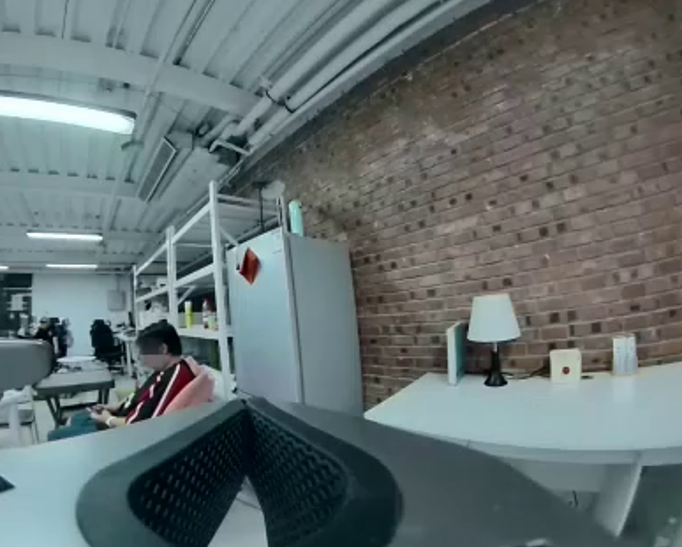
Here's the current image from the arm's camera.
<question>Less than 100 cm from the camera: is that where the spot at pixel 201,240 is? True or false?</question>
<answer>False.</answer>
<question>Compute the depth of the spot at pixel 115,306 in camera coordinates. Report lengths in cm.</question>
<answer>357.5 cm.</answer>
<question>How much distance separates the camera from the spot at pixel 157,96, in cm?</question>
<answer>143.8 cm.</answer>
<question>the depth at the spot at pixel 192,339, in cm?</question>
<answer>215.0 cm.</answer>
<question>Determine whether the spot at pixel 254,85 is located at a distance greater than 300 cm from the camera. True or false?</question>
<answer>False.</answer>
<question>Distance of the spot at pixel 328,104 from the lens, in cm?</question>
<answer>170.1 cm.</answer>
